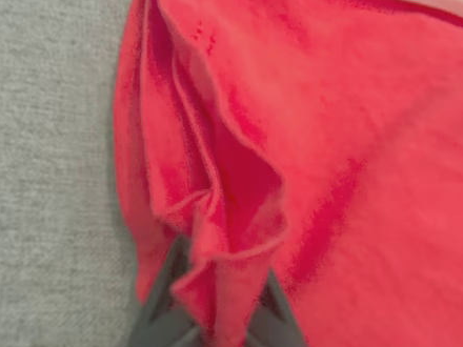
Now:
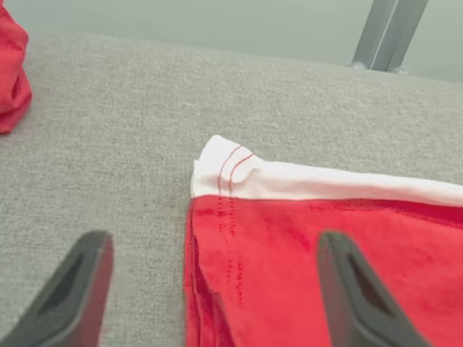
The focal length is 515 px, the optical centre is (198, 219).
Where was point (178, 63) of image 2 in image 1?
out of view
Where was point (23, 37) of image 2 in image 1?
out of view
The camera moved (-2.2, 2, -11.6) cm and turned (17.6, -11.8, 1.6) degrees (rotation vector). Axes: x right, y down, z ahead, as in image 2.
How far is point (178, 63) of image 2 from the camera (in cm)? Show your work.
Same point in image 1: out of view, so can't triangulate
Depth by eye ≈ 36.6 cm
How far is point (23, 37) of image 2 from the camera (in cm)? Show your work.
Same point in image 1: out of view, so can't triangulate
Depth by eye ≈ 26.8 cm
